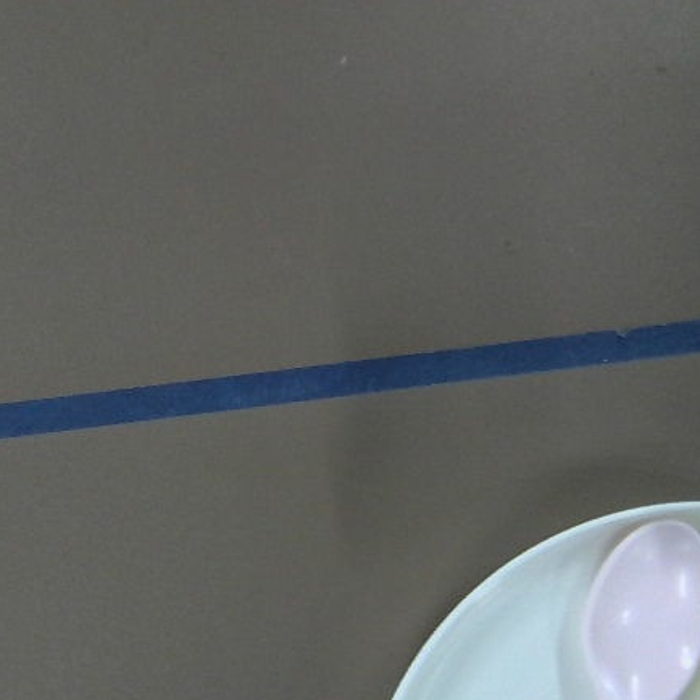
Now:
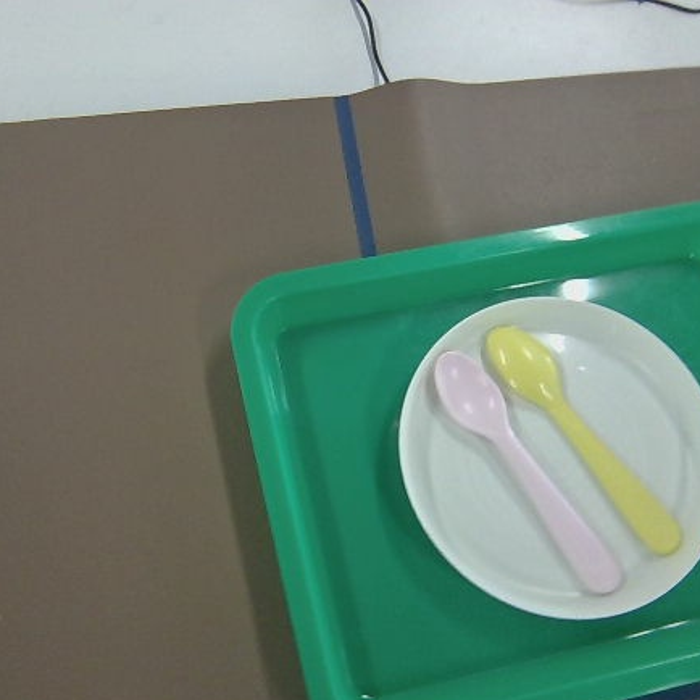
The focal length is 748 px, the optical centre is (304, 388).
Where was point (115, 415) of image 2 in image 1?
out of view
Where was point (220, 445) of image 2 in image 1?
out of view
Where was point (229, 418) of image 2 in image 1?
out of view
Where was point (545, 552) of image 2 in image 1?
out of view
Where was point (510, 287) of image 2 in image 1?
out of view
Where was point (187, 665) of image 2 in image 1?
[686, 151]
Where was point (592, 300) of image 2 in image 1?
out of view
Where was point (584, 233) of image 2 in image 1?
out of view
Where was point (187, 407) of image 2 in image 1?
out of view
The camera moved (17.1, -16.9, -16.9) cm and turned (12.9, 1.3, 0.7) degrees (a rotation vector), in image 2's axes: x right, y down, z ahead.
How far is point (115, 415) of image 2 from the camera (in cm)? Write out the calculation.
In image 1: out of view, so can't triangulate
Depth by eye ≈ 43.8 cm
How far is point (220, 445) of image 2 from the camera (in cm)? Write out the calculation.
In image 1: out of view, so can't triangulate
Depth by eye ≈ 43.5 cm
